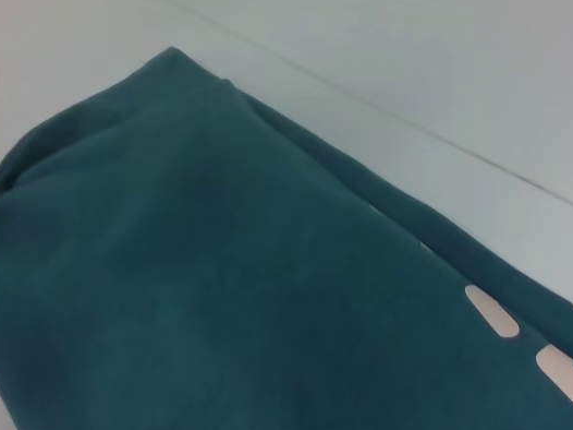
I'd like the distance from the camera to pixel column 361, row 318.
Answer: 0.334 m
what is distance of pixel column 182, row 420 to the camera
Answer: 0.308 m
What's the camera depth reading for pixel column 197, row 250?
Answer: 0.372 m
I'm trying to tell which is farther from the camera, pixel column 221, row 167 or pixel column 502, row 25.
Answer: pixel column 502, row 25
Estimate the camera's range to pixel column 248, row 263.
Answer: 0.362 m
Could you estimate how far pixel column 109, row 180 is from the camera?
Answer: 0.412 m
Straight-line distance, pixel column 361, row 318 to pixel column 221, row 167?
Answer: 0.137 m
